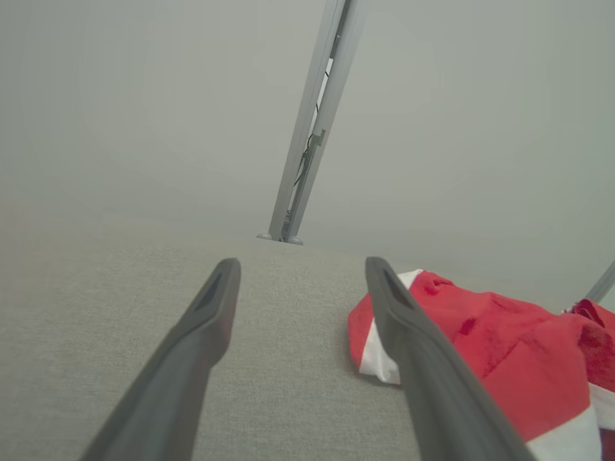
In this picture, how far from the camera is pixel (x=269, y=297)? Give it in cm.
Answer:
That's 30.7 cm.
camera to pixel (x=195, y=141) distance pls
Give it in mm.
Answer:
Its depth is about 624 mm.
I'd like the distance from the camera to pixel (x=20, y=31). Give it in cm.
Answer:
Maybe 50.6 cm.
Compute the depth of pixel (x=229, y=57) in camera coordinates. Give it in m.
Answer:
Maybe 0.571 m.
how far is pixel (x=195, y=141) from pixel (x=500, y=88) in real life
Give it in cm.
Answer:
The distance is about 64.7 cm.
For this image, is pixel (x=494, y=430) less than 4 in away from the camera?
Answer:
yes
